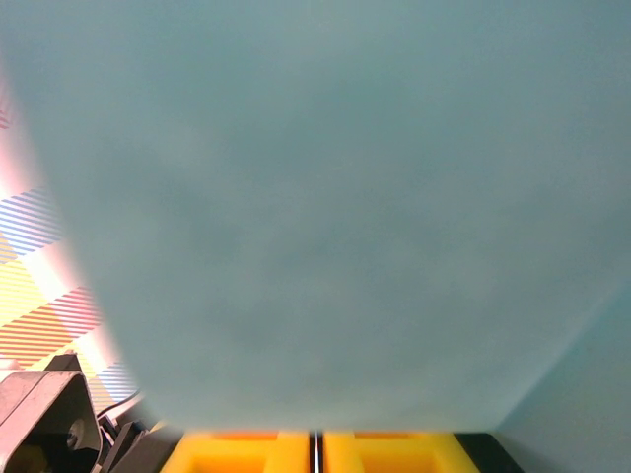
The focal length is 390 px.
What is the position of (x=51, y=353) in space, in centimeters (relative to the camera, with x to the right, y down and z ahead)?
(-43.1, 19.2, 63.9)

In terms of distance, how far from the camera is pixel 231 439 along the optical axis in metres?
0.060

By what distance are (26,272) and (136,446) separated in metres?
0.665

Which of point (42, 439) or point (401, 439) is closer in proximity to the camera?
point (401, 439)

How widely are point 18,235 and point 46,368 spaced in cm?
53.9

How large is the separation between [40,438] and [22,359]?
2.075 feet

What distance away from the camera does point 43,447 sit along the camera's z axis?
11.9 centimetres

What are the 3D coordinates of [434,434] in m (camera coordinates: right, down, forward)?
(0.019, 0.031, 0.060)

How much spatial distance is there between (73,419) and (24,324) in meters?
0.594

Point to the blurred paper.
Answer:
[315,197]

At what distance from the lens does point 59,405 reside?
126 millimetres

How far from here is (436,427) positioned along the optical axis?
0.062 m

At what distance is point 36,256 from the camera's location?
1.930 ft

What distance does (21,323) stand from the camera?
0.596m

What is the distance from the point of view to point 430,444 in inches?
2.25

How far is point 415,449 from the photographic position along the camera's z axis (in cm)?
5.6
